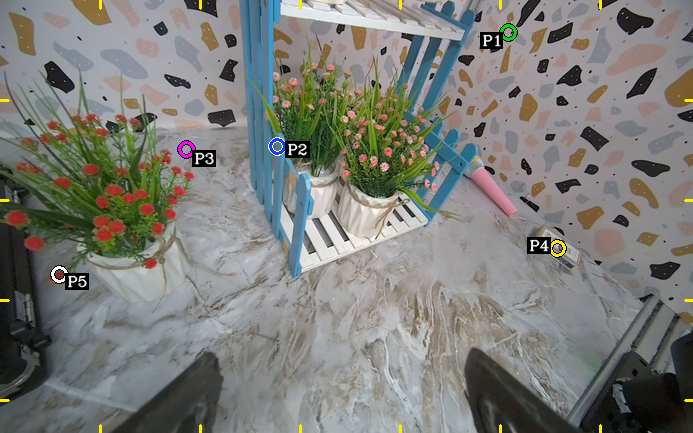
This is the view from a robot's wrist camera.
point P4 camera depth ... 51.8 cm
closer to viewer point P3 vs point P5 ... point P5
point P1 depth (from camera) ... 61.5 cm
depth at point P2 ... 28.5 cm
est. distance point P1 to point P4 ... 51.6 cm
